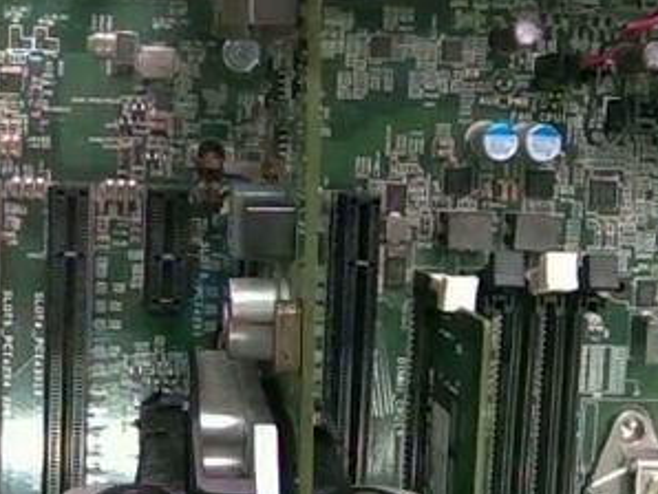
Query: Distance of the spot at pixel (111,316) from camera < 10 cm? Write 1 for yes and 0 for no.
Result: 0
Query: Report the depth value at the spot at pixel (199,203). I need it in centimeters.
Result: 18.9 cm
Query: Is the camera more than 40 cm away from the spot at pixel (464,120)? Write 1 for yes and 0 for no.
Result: 0
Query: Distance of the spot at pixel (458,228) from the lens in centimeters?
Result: 19.8 cm
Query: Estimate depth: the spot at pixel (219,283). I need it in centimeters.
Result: 19.3 cm
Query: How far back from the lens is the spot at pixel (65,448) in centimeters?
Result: 19.0 cm
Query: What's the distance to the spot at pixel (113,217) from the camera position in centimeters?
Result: 18.6 cm
